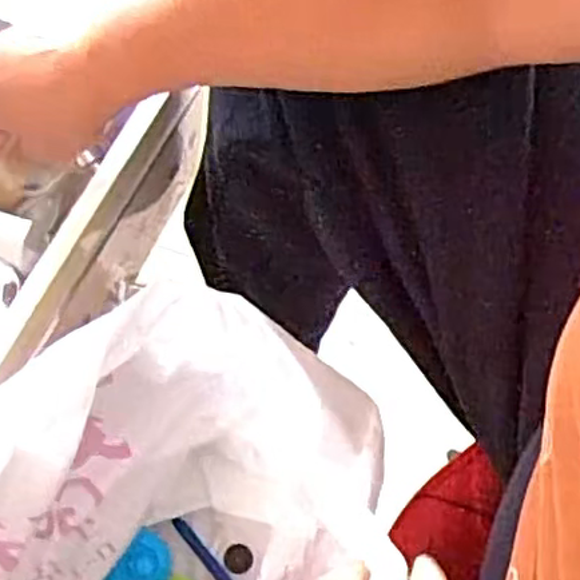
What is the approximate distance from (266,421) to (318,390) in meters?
0.050

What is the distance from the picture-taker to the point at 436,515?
45.3 cm

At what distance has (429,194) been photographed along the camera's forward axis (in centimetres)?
42.4

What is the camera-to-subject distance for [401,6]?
0.350m

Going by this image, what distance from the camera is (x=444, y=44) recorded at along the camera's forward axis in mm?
356

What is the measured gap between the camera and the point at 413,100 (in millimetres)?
419

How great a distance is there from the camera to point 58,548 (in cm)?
60.0

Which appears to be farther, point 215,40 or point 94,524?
point 94,524

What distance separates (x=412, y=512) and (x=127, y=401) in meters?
0.206

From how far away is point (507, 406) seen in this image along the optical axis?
40.1 centimetres

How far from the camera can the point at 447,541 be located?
0.441 metres

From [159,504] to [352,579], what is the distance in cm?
42.0

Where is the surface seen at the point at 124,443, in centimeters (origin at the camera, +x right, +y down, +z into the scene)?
(-11.5, 10.6, 58.0)

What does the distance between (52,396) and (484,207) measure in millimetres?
248

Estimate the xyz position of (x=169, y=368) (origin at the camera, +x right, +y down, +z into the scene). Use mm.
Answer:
(-80, 52, 553)

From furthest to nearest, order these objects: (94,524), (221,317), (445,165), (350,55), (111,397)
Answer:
1. (94,524)
2. (111,397)
3. (221,317)
4. (445,165)
5. (350,55)

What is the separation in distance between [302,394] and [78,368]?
13.0 centimetres

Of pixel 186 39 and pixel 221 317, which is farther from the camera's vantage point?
pixel 221 317

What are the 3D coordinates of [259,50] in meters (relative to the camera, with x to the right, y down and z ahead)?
(-0.014, -0.109, 0.385)

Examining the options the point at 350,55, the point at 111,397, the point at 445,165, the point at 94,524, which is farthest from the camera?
the point at 94,524

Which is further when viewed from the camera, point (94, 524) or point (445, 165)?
point (94, 524)

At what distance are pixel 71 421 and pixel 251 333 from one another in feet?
0.382

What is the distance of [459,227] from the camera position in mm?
420
